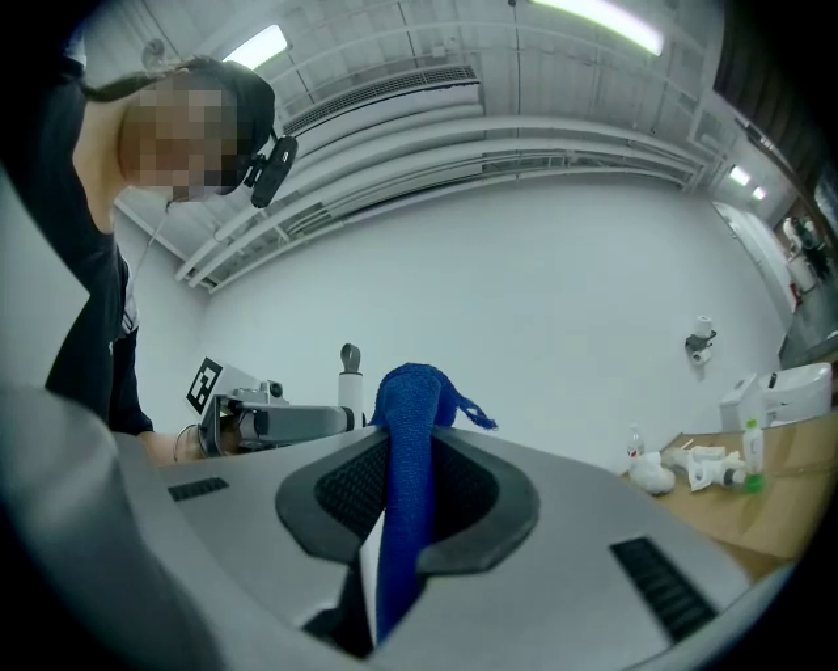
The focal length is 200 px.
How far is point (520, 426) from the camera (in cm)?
69.1
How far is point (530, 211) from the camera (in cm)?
113.2
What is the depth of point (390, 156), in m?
1.078
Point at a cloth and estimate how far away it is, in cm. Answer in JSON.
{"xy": [409, 439], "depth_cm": 9.3}
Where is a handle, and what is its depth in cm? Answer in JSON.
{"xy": [350, 388], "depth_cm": 16.8}
